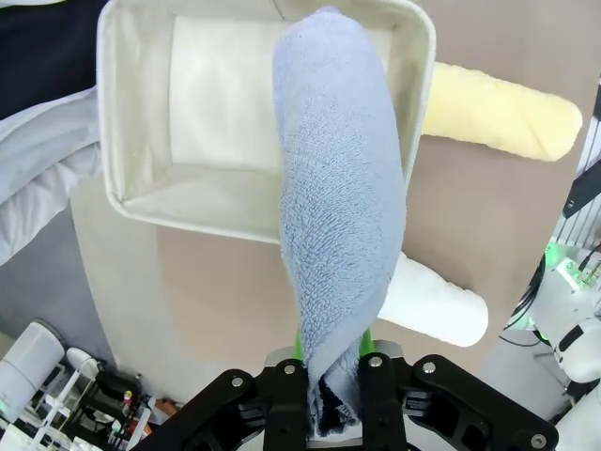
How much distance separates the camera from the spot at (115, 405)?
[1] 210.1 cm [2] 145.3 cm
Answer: [1] 210.1 cm
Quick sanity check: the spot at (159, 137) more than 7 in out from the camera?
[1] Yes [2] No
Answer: [1] Yes
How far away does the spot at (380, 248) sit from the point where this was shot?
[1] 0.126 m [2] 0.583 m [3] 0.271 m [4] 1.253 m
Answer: [1] 0.126 m
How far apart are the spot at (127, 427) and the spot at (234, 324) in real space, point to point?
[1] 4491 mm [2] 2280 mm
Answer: [2] 2280 mm
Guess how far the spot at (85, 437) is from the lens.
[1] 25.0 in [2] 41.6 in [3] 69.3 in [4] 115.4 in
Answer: [3] 69.3 in
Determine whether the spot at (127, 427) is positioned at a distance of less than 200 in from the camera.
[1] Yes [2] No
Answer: [1] Yes
